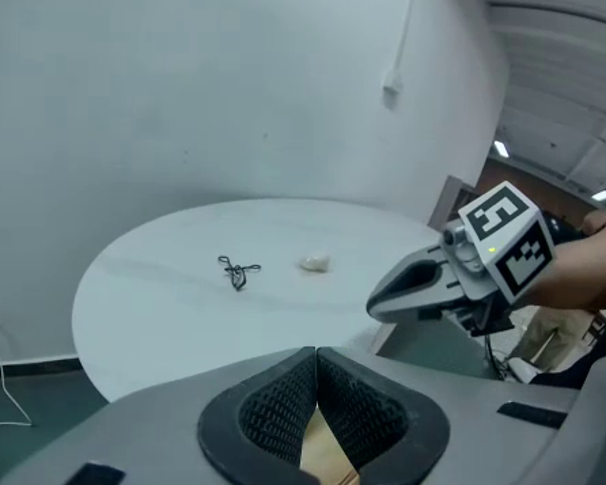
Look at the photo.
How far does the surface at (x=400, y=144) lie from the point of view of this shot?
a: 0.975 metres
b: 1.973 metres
a
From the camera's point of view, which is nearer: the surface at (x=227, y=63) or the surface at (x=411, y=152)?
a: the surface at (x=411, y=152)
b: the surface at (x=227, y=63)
b
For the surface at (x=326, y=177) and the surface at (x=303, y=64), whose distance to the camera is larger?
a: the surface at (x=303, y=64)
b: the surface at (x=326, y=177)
b
